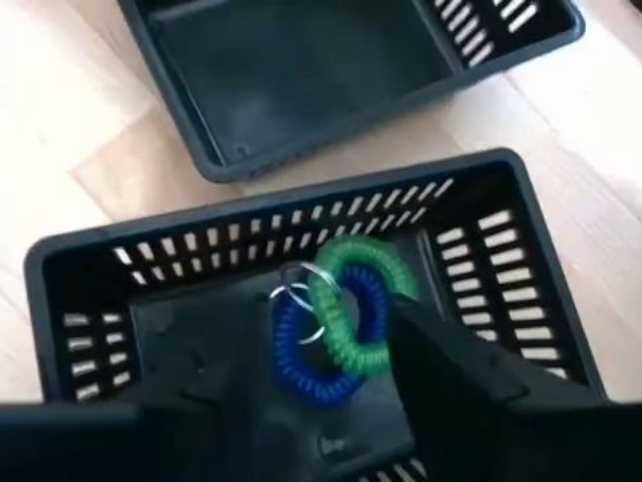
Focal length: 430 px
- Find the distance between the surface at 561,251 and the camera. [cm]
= 21.1
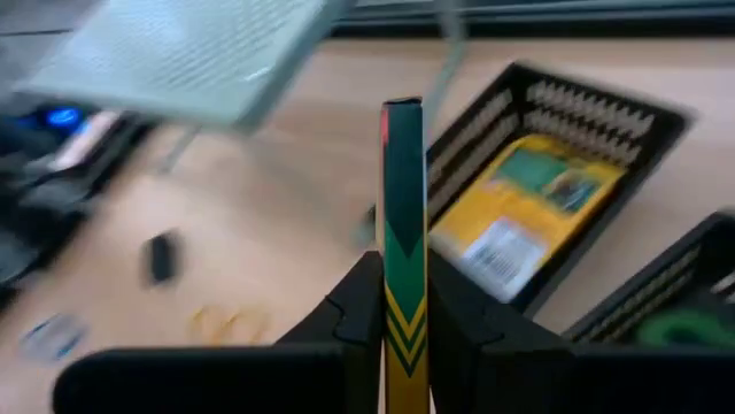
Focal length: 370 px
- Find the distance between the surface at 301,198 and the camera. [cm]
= 34.8
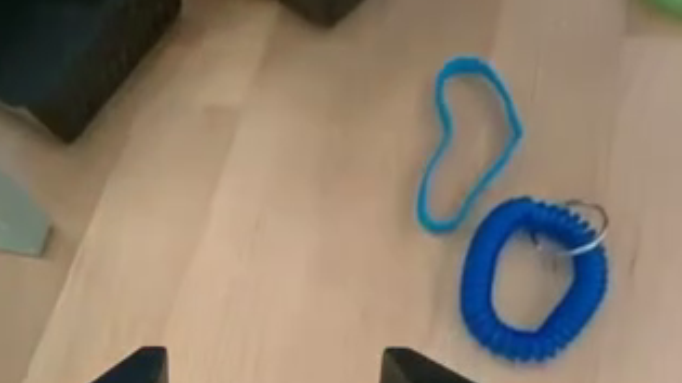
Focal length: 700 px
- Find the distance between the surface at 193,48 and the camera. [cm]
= 31.8
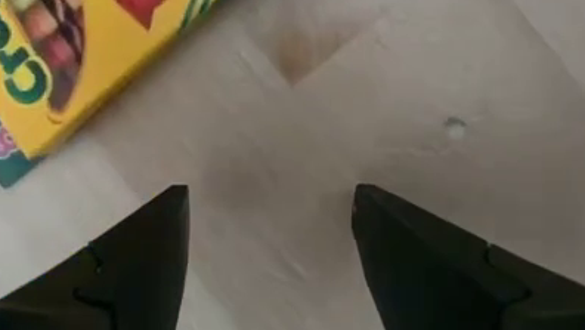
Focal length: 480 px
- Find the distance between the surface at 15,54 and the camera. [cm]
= 10.3
